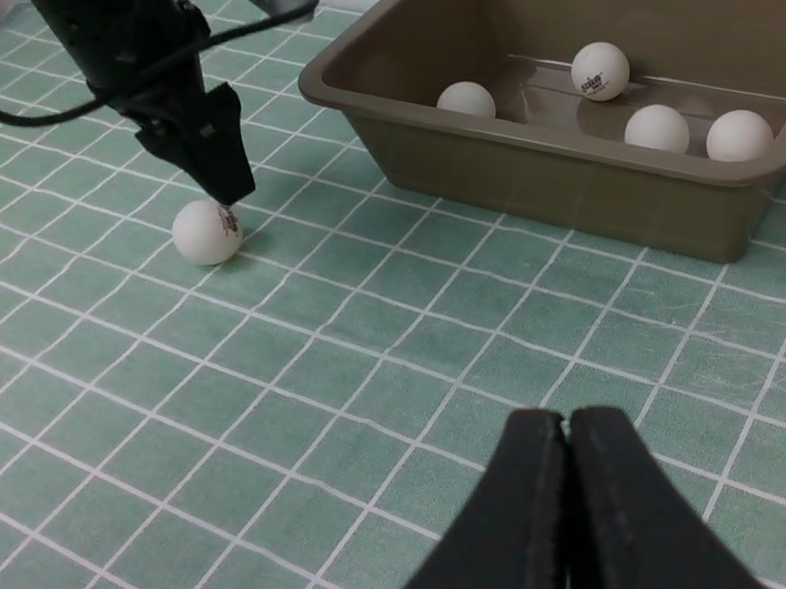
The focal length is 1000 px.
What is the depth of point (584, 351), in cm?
53.7
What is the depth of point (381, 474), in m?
0.49
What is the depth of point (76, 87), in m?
0.84
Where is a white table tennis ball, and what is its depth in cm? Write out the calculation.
Pixel: (208, 234)
Edges: (177, 217), (237, 250)
Size in the image = sqrt((237 - 177)^2 + (250 - 217)^2) = 68 px
Real size ≈ 4.1 cm
Distance = focal length * real size / size in the image = 1000 * 4.1 / 68 = 60.3 cm
